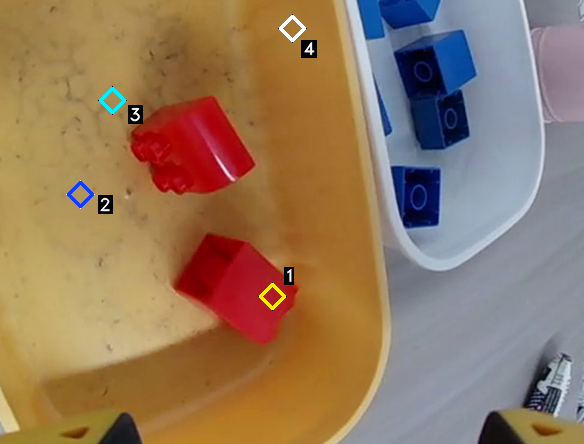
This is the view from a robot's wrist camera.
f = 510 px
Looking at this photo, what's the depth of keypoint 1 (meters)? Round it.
0.22
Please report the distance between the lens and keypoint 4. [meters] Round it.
0.21
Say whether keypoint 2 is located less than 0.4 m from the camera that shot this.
yes
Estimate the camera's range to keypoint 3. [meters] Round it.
0.20
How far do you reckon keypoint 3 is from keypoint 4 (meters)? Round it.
0.08
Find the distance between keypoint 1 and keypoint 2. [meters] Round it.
0.09
